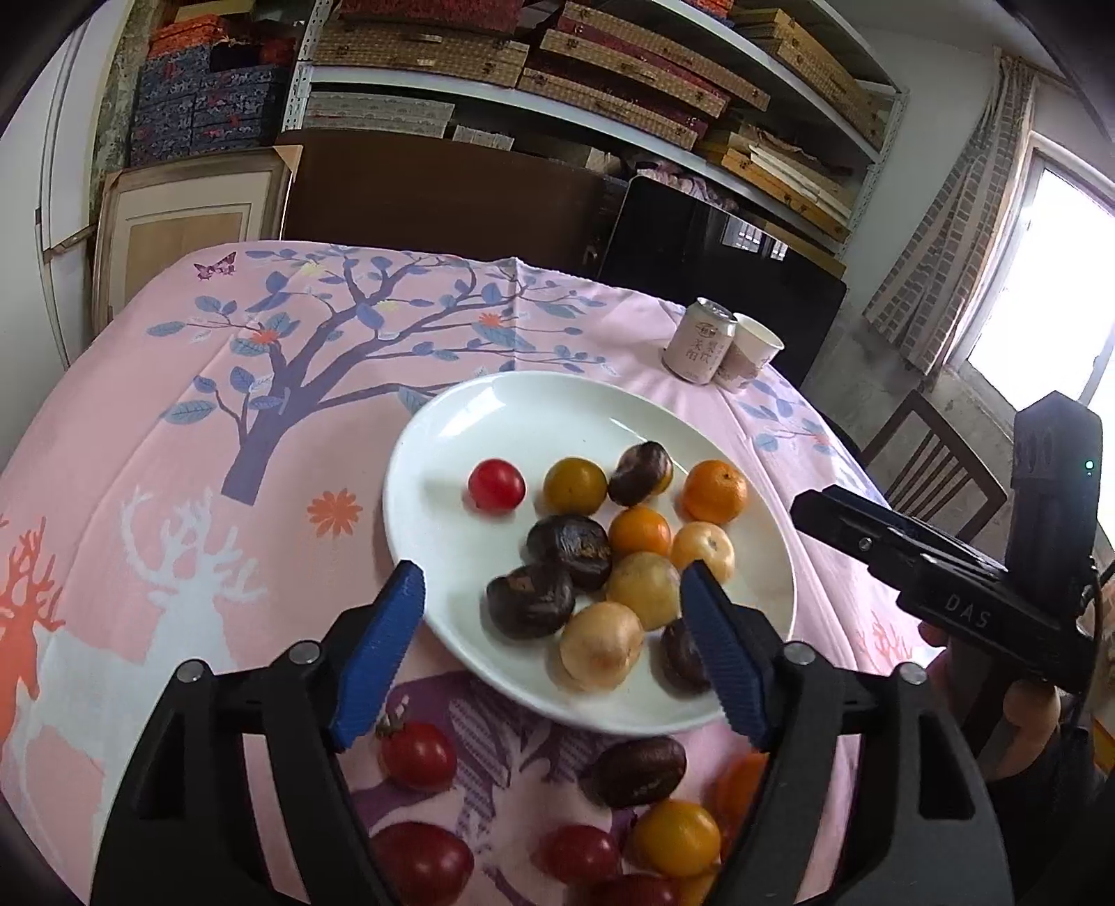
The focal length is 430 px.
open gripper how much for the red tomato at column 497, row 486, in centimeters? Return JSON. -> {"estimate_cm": 3.1}
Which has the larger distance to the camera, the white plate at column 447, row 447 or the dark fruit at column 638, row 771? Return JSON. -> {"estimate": "white plate"}
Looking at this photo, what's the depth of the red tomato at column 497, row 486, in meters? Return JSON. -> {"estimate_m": 0.232}
